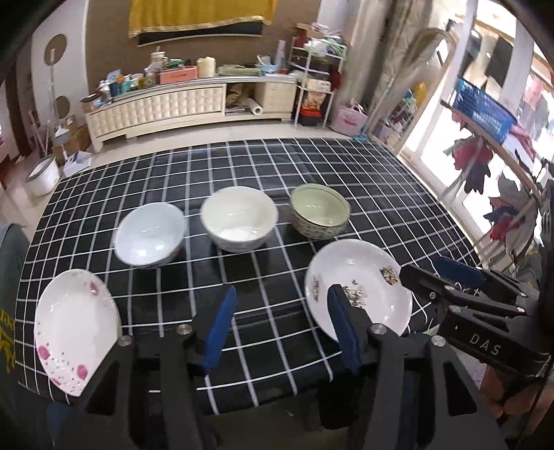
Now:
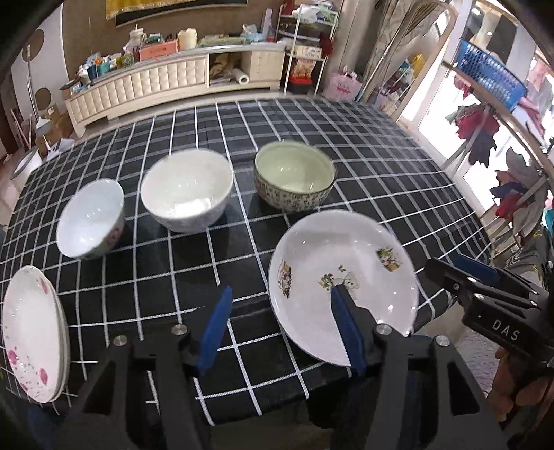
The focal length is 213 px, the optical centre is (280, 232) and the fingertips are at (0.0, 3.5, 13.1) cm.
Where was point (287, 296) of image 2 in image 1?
[317, 301]
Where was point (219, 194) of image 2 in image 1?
[265, 224]
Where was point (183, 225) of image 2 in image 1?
[242, 247]
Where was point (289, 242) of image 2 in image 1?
[317, 263]
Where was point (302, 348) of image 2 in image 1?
[333, 339]
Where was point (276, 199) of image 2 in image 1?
[307, 230]
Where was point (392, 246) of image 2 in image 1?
[392, 266]
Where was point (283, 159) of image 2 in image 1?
[310, 198]
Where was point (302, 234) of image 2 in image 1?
[327, 256]
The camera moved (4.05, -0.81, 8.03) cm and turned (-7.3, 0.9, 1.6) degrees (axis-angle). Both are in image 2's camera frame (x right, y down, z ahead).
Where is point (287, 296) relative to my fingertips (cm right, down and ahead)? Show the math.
In image 1: (317, 301)
Lens distortion: small
Without the rotation = (317, 301) rotated by (7.3, -0.9, -1.6) degrees = (314, 271)
Parallax in x = 314 - 287 = 27 px
Pixels from centre = 314 - 280 = 34 px
Depth = (focal length × move right - pixels from centre × move ahead) / parallax = (213 × 4.05 - 34 × 8.03) / 27 = (862.65 - 273.02) / 27 = 589.63 / 27 = 21.8 cm
Right of the camera ≈ 0.8 cm
Down from the camera ≈ 6.8 cm
From the fingertips = (right, down, depth) - fingertips = (0.8, 6.8, 21.8) - (0.0, 3.5, 13.1) = (0.8, 3.3, 8.7) cm
Between the fingers? no
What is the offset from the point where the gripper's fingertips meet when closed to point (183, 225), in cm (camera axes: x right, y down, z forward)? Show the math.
In image 1: (242, 247)
Lens distortion: too large to triangulate
Depth ≈ 20.2 cm
Right of the camera ≈ -10.0 cm
Down from the camera ≈ -0.7 cm
From the fingertips = (right, down, depth) - fingertips = (-10.0, -0.7, 20.2) - (0.0, 3.5, 13.1) = (-10.0, -4.2, 7.1) cm
Between the fingers? no
